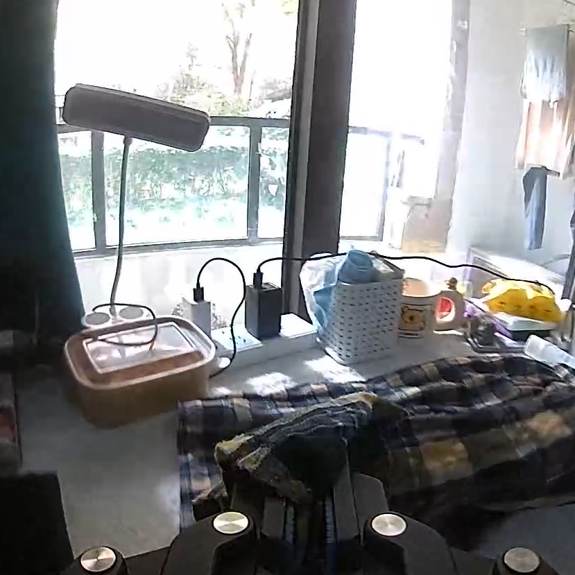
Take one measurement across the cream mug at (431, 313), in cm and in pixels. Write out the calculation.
True span ≈ 7.2 cm
Edge pixels: (429, 332), (435, 284)
Apparent span = √((435 − 429)² + (332 − 284)²) = 48 px
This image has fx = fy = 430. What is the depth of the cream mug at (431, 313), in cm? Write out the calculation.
Distance from the camera = focal length × true span ÷ apparent span = 430 × 7.2 ÷ 48 = 64.5 cm
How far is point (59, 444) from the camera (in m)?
0.364
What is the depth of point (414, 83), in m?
2.050
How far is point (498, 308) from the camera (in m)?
0.661
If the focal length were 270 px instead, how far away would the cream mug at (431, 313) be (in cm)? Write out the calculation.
Distance from the camera = focal length × true span ÷ apparent span = 270 × 7.2 ÷ 48 = 40.5 cm
